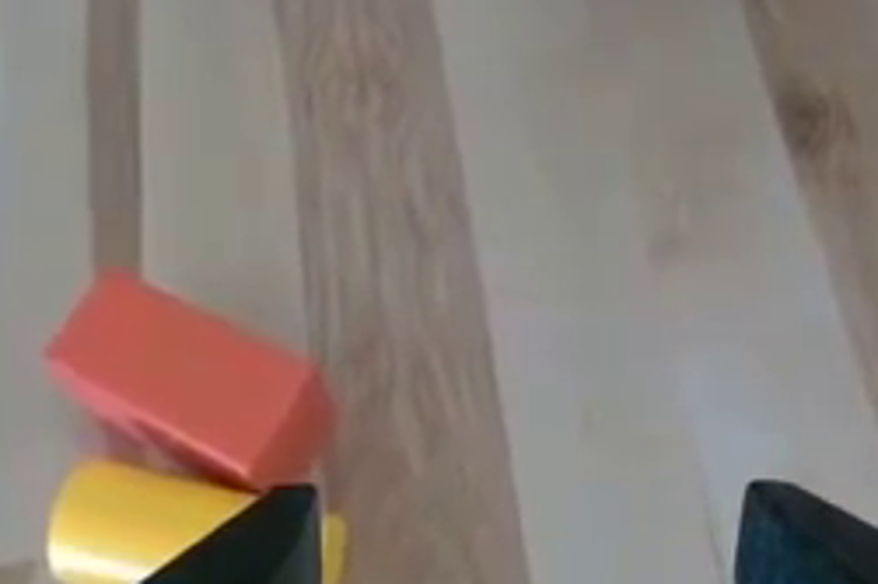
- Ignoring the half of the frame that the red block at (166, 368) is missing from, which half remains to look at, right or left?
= left
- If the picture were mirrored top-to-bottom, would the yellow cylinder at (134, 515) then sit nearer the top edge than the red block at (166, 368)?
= yes
